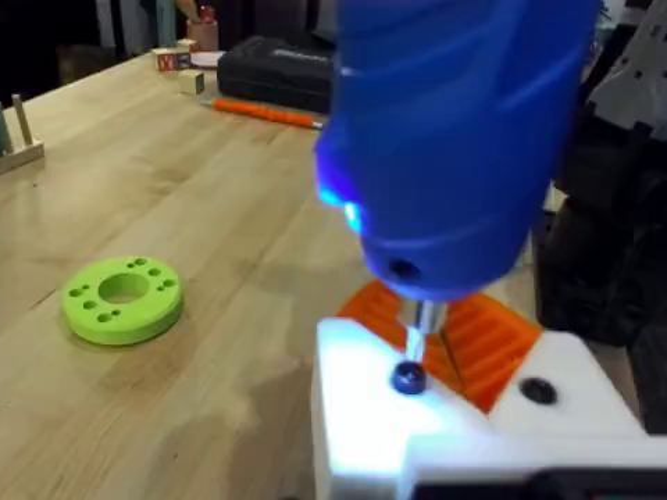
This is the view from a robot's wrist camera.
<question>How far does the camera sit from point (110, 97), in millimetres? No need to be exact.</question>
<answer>755 mm</answer>
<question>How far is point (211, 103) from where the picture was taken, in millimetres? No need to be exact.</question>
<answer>774 mm</answer>
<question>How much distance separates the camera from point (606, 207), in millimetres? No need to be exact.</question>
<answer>411 mm</answer>
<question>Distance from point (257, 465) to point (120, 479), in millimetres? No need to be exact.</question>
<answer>79 mm</answer>
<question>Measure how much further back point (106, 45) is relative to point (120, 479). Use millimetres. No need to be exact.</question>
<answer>2187 mm</answer>
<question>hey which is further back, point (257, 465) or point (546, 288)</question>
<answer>point (546, 288)</answer>
